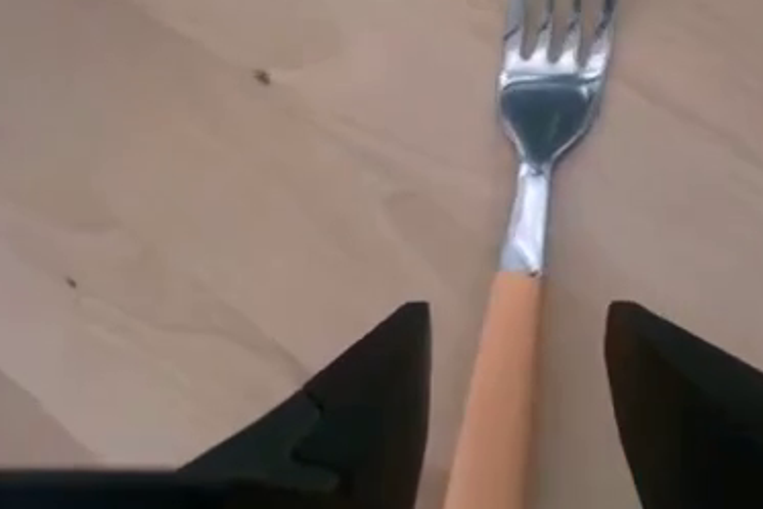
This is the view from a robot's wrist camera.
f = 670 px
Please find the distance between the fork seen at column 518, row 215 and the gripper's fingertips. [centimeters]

around 4.5 centimeters

